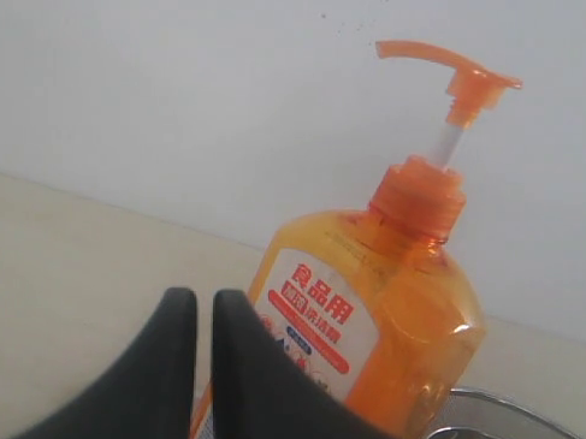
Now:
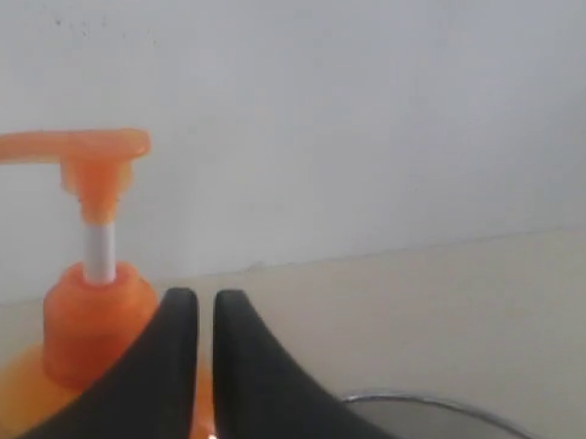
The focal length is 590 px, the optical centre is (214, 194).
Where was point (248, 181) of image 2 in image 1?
hidden
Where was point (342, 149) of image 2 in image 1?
[518, 212]
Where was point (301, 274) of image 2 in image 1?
hidden
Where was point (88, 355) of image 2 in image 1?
[412, 210]
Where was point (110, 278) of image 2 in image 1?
[443, 171]
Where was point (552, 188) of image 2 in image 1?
out of view
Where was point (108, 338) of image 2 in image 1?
[431, 204]
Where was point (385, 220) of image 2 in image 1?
[532, 295]
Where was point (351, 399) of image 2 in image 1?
[488, 402]
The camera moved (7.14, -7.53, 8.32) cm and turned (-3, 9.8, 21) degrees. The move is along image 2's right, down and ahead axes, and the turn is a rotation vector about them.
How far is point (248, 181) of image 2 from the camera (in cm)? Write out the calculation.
Match in image 1: hidden, so can't triangulate
Estimated depth ≈ 66.7 cm
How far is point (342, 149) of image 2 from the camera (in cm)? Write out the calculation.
Match in image 1: (518, 212)
Lens distortion: small
Without the rotation = (518, 212) rotated by (3, -9.8, -21) degrees = (385, 96)
Parallax in y = 96 - 149 = -53 px
Pixels from centre = 96 - 194 = -98 px
Depth = (focal length × move down - pixels from centre × move ahead) / parallax = (590 × (-7.53) - (-98) × 8.32) / (-53) = (-4442.7 - (-815.36)) / (-53) = -3627.34 / (-53) = 68.4 cm
